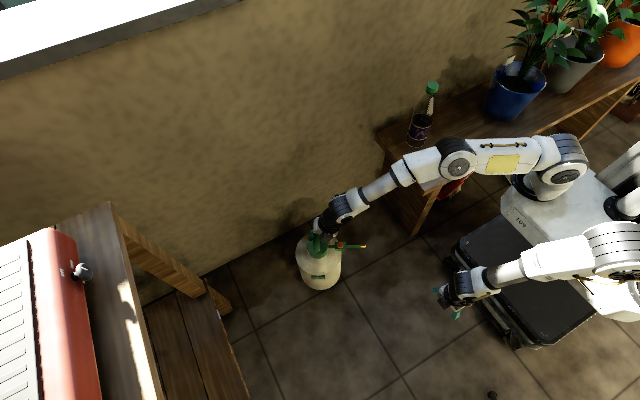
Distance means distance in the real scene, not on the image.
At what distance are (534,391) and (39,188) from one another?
156.0 cm

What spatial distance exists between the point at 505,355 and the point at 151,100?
1.371 m

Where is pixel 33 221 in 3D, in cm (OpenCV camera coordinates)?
(-66.4, 5.0, 73.2)

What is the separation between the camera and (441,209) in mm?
1454

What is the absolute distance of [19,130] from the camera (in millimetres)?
573

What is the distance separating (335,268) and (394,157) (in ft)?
1.452

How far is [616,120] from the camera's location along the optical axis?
1.672m

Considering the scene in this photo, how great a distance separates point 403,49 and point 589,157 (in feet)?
4.245

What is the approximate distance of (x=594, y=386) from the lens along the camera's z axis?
1087 millimetres

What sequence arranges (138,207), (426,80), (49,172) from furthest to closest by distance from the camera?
(426,80)
(138,207)
(49,172)

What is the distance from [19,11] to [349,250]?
46.61 inches

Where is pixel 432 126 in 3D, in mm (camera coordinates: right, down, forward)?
(399, -260, 1118)

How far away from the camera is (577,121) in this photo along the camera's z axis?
61.24 inches

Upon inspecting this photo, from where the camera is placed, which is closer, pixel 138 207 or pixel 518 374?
pixel 138 207

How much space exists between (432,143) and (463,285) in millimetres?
503

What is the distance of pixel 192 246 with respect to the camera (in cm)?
114.1

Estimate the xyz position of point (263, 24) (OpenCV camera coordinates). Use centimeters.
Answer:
(-11.6, -36.0, 64.7)

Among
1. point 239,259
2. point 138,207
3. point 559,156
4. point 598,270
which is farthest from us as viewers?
point 239,259

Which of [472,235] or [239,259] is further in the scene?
[239,259]

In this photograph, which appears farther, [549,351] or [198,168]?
[549,351]

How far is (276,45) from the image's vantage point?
0.698 m

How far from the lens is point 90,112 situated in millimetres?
610

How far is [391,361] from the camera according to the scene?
1.153 metres
